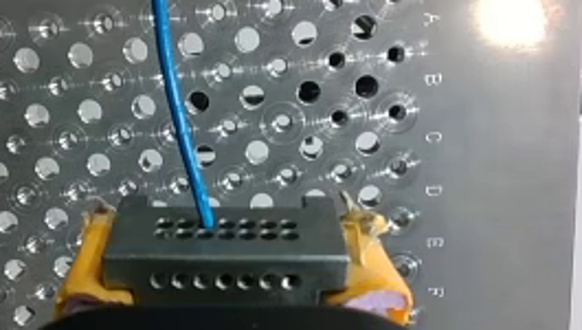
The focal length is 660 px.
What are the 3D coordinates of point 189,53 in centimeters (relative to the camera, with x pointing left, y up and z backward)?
(3.6, 4.0, -23.4)

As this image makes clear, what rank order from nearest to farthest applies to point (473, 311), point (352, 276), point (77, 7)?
point (352, 276)
point (77, 7)
point (473, 311)

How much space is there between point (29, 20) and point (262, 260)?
16.2 centimetres

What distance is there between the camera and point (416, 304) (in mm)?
258

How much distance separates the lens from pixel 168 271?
113mm

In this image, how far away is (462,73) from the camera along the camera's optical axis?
9.36 inches

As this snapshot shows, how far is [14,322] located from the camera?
0.258 meters

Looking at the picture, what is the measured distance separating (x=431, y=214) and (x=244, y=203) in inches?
2.73

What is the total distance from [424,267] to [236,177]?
0.079m

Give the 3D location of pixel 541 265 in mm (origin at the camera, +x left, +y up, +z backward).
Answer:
(-92, -37, -255)

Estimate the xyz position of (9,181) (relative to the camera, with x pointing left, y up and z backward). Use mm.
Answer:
(108, -6, -244)

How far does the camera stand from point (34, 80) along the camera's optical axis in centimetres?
23.5

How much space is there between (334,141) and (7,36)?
0.124 meters

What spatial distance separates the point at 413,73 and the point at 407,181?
39 mm

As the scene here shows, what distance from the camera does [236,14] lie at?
231mm

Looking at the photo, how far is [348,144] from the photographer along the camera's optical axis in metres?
0.243

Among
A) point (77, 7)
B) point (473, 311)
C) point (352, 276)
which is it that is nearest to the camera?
point (352, 276)

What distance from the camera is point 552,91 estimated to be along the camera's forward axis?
0.240m

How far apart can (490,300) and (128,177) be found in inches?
5.73

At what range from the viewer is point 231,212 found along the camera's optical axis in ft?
0.414

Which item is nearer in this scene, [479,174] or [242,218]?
[242,218]

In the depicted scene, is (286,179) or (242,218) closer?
(242,218)

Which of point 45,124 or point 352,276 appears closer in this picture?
point 352,276
